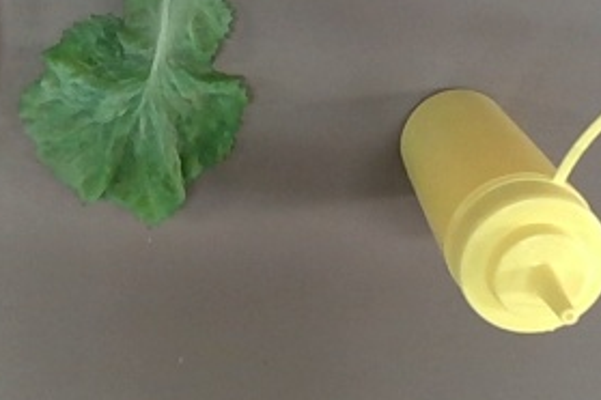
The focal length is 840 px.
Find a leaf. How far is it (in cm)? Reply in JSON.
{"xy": [128, 115], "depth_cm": 47.0}
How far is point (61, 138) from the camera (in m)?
0.48
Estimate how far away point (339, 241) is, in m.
0.51
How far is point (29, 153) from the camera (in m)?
0.50
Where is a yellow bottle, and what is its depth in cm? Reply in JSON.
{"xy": [526, 248], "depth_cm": 32.5}
